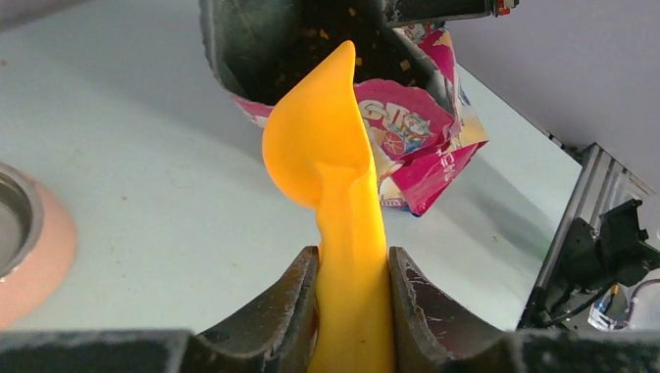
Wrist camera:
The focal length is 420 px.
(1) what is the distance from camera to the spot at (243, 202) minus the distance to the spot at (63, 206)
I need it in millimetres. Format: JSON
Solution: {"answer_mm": 72}
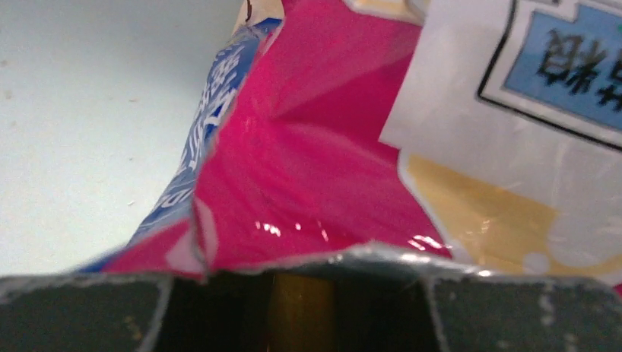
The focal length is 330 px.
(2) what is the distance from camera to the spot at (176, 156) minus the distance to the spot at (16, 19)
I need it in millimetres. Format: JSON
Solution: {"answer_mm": 59}
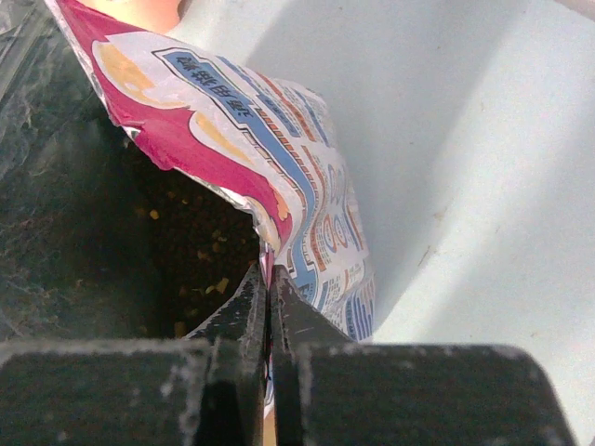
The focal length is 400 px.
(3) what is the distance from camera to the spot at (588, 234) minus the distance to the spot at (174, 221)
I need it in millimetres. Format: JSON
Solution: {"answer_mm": 101}
